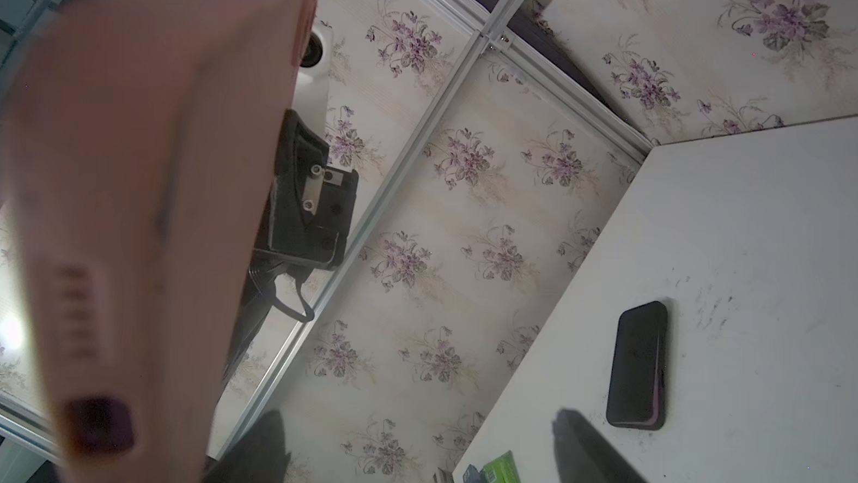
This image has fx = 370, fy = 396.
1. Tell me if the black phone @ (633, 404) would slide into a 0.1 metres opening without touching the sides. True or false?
True
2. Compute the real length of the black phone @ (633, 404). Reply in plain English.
That's around 0.147 metres.
